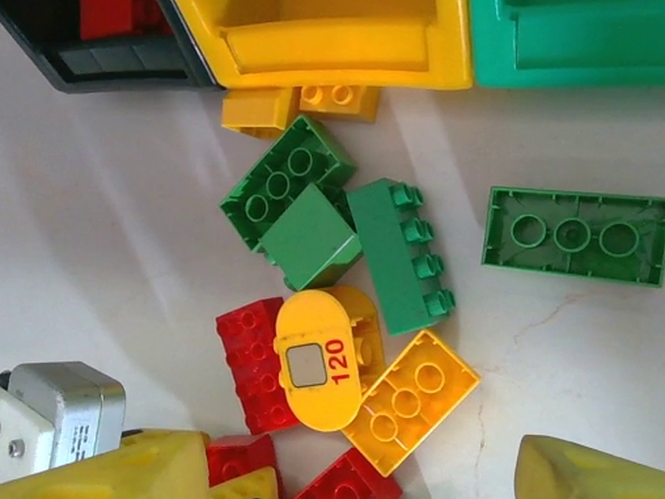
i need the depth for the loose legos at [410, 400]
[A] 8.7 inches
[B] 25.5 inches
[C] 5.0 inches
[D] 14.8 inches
[A] 8.7 inches

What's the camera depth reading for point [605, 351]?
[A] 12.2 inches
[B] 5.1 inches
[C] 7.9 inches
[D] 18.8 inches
[C] 7.9 inches

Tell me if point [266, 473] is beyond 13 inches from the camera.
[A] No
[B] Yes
[A] No

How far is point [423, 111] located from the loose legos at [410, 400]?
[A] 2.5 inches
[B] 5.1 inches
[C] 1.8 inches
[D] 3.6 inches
[B] 5.1 inches

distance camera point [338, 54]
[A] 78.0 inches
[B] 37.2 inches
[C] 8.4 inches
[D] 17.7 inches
[C] 8.4 inches

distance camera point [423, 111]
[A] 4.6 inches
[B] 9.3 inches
[B] 9.3 inches

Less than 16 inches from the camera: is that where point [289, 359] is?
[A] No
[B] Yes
[B] Yes

